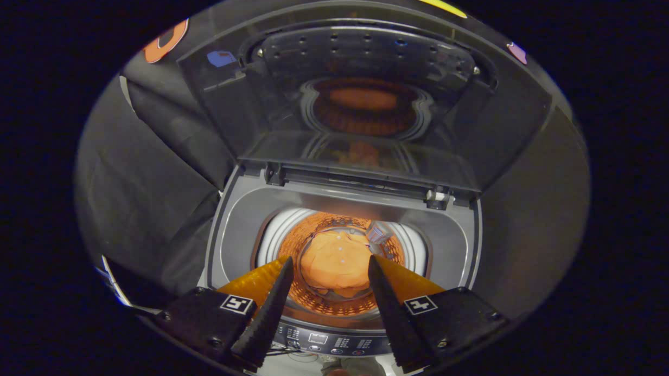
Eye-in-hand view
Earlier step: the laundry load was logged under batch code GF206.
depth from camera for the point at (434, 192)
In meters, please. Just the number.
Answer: 0.185
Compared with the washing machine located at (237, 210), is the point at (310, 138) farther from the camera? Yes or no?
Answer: No.
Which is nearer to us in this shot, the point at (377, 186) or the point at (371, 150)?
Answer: point at (371, 150)
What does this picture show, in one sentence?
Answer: A robot's or hand-held gripper's two fingers reach toward an open top-loading washing machine with cloth inside.
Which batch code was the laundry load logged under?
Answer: GF206
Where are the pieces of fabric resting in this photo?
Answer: They are inside the drum of an open top-loading washing machine.
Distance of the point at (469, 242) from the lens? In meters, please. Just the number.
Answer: 0.161
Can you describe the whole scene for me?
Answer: A top-loading washing machine stands open, with its dark, shiny lid raised and reflecting the tub. An orange cloth and a smaller greyish item lie inside the warmly lit drum. Two dark gripper fingers with orange parts and black-and-white square markers point in from the bottom of the view.
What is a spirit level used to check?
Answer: It checks whether a surface is perfectly horizontal or vertical.
